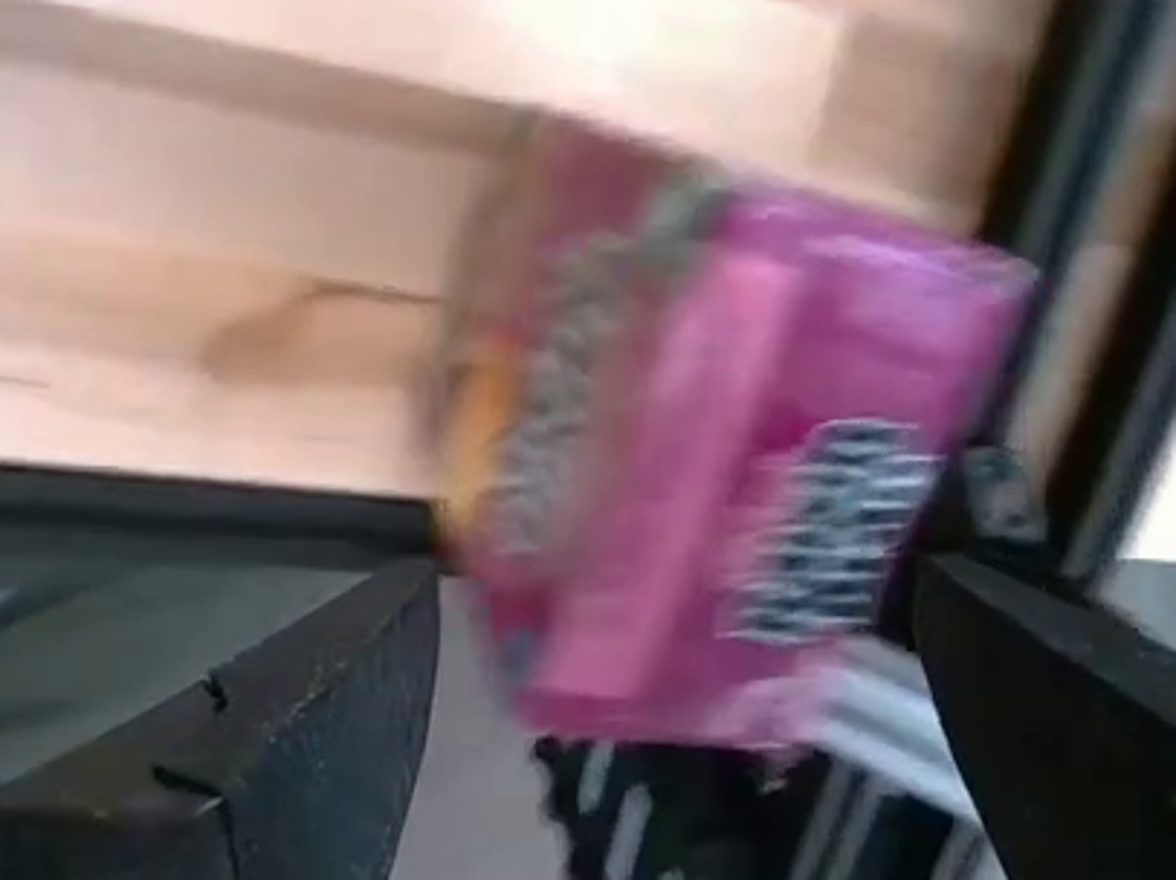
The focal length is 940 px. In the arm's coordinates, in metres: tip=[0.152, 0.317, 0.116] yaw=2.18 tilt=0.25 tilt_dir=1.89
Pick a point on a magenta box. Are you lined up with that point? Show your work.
Magenta box: at (714, 444)
Going straight down, the gripper lands at: (682, 590)
Gap right in the picture ≈ 0.002 m
Gap up in the picture ≈ 0.019 m
Picture right, in the arm's axes = (cos(yaw), sin(yaw)) = (cos(2.18), sin(2.18)) = (-0.572, 0.820)
Picture up, in the arm's axes = (-sin(yaw), cos(yaw)) = (-0.820, -0.572)
Move = gap right * picture right + gap up * picture up = 0.002 * (-0.572, 0.820) + 0.019 * (-0.820, -0.572) = (-0.017, -0.009) m
Goal = tip + move = (0.152, 0.317) + (-0.017, -0.009) = (0.135, 0.308) m
Distance to move = sqrt((-0.017)^2 + (-0.009)^2) = 0.019 m
Lined up (within 0.02 m)? 0.019 < 0.02, so yes
